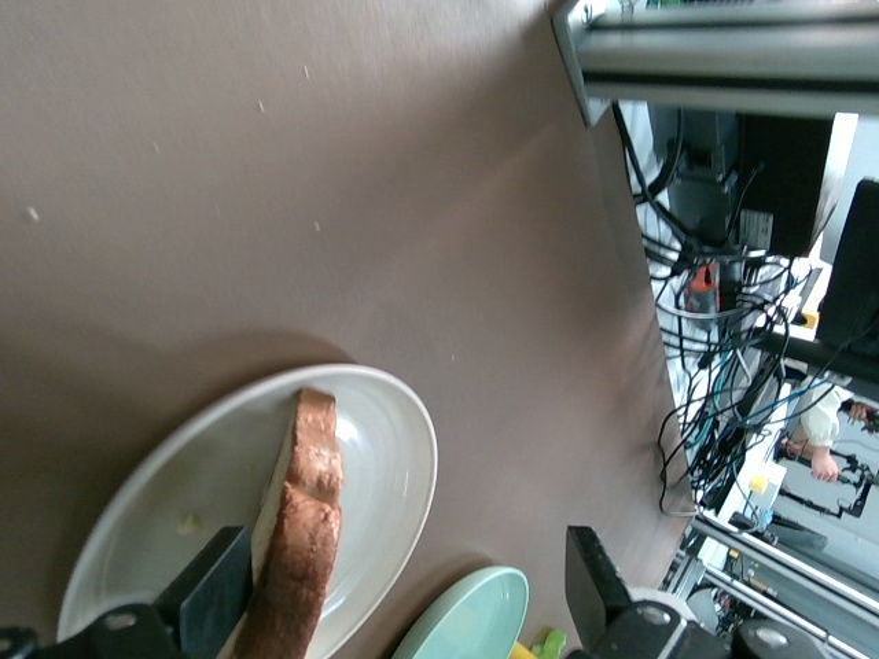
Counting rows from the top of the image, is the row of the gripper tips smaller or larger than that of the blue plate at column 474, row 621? The row number is smaller for the gripper tips.
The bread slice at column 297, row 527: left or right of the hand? Looks like left.
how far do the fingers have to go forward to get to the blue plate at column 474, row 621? About 32.3 cm along the axis.
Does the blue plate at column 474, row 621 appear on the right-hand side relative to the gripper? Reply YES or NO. YES
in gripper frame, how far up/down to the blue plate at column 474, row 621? You'd move 24.1 cm down.
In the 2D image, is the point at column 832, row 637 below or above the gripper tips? In the 2D image, the point at column 832, row 637 is below the gripper tips.
